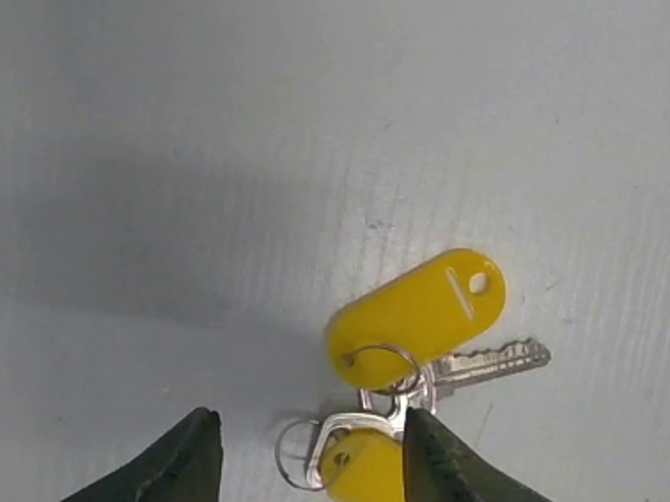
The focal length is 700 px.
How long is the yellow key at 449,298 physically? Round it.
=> 5 cm.
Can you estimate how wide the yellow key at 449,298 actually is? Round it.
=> 2 cm.
